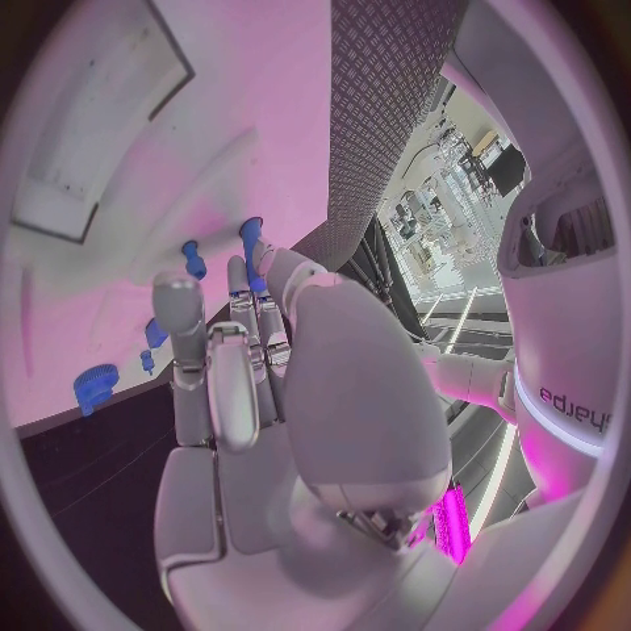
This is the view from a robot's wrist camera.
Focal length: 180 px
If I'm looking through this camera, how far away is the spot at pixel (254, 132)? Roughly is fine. Somewhere near 7 cm.
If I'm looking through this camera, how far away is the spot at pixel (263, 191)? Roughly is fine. Somewhere near 12 cm.
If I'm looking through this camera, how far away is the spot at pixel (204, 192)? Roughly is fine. Somewhere near 8 cm.
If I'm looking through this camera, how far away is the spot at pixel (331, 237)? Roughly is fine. Somewhere near 32 cm.
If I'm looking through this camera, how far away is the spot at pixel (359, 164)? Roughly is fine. Somewhere near 17 cm.
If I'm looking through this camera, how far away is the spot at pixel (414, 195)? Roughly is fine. Somewhere near 268 cm.
